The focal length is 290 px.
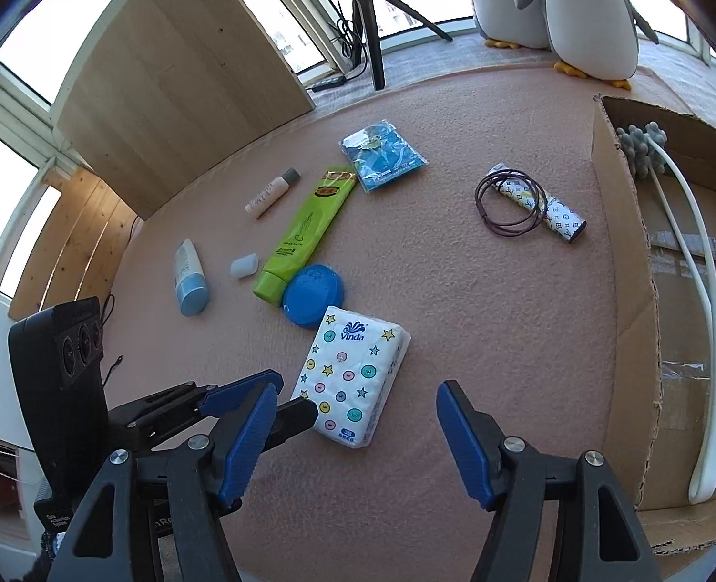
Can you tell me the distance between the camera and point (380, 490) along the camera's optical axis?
148mm

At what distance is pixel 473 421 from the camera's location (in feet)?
0.27

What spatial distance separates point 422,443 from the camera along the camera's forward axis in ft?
0.50

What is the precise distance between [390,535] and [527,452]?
124 millimetres

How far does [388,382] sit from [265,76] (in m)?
0.45

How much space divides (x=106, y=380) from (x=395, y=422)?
1.867 ft

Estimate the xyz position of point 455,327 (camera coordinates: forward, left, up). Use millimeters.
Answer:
(173, -59, -22)

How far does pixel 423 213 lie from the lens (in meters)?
0.22

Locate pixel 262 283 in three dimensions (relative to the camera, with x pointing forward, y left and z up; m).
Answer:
(0.230, 0.077, 0.007)

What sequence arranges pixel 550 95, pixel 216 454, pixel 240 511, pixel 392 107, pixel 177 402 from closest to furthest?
1. pixel 216 454
2. pixel 177 402
3. pixel 240 511
4. pixel 550 95
5. pixel 392 107

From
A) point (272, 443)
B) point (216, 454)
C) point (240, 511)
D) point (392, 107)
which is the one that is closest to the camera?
point (216, 454)

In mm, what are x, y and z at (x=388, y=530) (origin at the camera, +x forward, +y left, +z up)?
(134, -19, -144)

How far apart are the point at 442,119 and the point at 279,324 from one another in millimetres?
255

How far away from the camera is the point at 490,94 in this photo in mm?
246

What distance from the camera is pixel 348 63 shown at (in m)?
0.40

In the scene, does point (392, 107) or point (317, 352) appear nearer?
point (317, 352)

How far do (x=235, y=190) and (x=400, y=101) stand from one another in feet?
0.84

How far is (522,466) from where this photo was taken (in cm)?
6.0

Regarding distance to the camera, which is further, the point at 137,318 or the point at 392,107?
the point at 137,318

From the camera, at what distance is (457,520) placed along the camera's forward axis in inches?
4.77

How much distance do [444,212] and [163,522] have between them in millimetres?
249

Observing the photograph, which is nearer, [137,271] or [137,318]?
[137,318]

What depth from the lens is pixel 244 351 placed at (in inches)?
9.63
